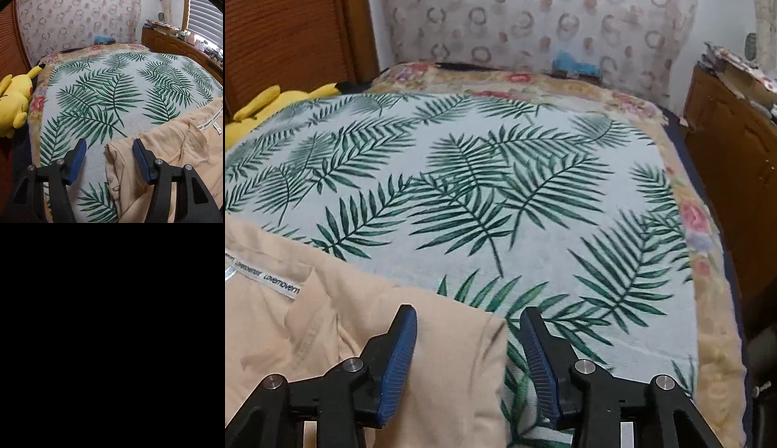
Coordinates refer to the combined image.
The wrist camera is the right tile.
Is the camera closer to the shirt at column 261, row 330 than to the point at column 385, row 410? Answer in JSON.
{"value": false}
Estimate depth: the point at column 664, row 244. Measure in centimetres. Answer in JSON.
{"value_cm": 19.5}
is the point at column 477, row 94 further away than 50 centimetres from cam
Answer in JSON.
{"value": true}
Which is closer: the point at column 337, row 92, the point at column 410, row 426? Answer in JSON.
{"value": "point at column 410, row 426"}
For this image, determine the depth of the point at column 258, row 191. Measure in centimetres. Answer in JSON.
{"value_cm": 22.7}
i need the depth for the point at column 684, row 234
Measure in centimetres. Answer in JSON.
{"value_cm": 20.2}
